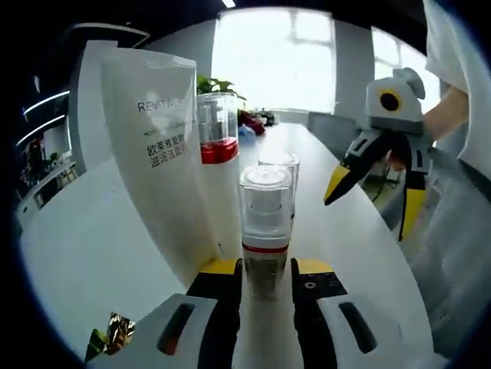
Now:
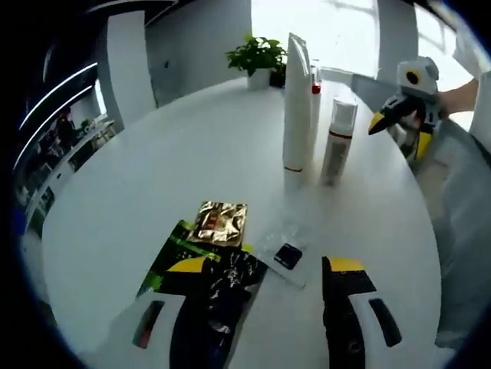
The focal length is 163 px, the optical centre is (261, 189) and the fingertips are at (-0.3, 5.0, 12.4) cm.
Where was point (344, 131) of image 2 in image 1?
[266, 242]
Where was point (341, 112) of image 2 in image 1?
[260, 205]
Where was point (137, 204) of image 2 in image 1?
out of view
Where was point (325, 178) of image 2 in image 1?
[255, 295]
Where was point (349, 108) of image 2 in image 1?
[274, 195]
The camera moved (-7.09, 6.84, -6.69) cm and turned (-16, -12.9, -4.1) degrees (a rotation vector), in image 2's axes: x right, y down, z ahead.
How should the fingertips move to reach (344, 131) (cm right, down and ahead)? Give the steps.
Match in image 1: (266, 242)
Lens distortion: too large to triangulate
Depth ≈ 15.4 cm
Right of the camera ≈ 9.0 cm
Down from the camera ≈ -6.3 cm
Offset = (right, down, depth) - fingertips = (9.0, -6.3, 15.4) - (-0.3, 5.0, 12.4) = (9.3, -11.3, 3.0) cm
Between the fingers? no
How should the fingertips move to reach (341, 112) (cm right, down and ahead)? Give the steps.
Match in image 1: (260, 205)
Lens distortion: too large to triangulate
Depth ≈ 14.3 cm
Right of the camera ≈ 8.5 cm
Down from the camera ≈ -8.1 cm
Offset = (right, down, depth) - fingertips = (8.5, -8.1, 14.3) - (-0.3, 5.0, 12.4) = (8.8, -13.1, 1.9) cm
Between the fingers? no
